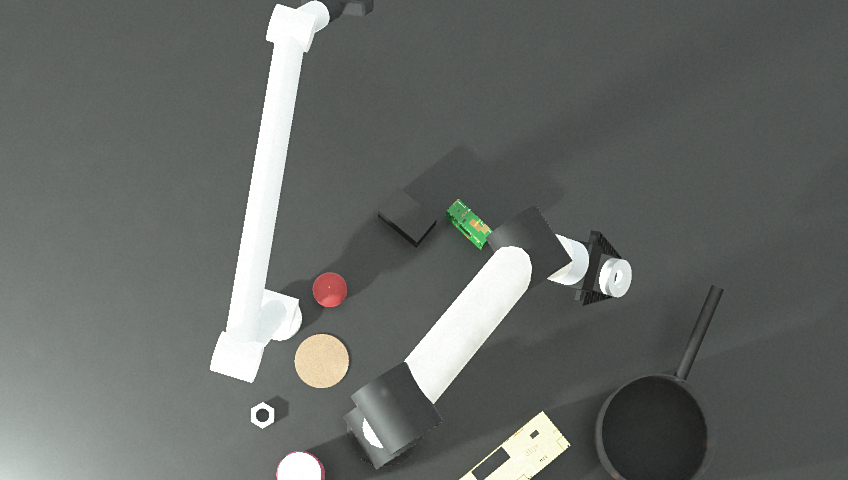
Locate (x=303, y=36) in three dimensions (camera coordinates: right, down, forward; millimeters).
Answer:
(-182, -307, 2727)

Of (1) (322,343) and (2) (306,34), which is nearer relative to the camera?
(2) (306,34)

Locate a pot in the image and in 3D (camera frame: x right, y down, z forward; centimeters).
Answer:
[660, 420], at (41.3, 31.5, 316.0)

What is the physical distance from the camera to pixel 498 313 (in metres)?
2.765

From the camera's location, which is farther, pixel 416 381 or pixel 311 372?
pixel 311 372

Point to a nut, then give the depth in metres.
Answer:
(256, 410), 3.127 metres

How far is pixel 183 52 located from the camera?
10.619 ft

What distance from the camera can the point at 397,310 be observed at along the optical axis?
318.0cm

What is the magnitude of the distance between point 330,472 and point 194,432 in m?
0.246

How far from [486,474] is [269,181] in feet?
2.337

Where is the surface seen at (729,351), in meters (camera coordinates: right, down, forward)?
(0.538, 0.196, 3.184)

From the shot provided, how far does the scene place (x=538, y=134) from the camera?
10.603 feet

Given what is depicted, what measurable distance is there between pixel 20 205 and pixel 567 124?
980 mm

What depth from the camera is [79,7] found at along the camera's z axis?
10.642 ft

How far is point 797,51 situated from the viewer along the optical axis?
3267 mm

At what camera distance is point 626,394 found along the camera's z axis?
3165mm

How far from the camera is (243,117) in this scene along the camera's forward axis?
3.222m

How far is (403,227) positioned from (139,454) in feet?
1.977
